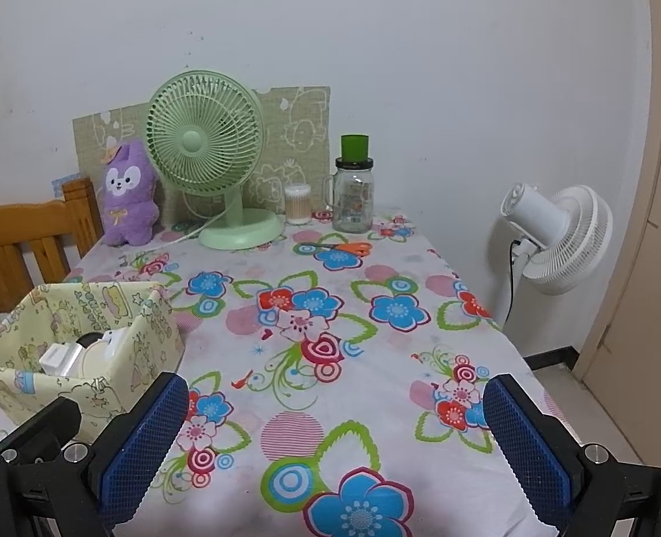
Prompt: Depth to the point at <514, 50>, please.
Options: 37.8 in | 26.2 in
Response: 26.2 in

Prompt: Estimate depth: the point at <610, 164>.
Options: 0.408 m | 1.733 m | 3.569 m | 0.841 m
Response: 0.841 m

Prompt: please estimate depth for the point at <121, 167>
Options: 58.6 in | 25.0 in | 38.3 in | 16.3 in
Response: 25.0 in

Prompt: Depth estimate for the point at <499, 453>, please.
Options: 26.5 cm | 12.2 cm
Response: 26.5 cm

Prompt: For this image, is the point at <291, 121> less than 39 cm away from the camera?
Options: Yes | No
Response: No

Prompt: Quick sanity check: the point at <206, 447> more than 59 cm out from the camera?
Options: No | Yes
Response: No

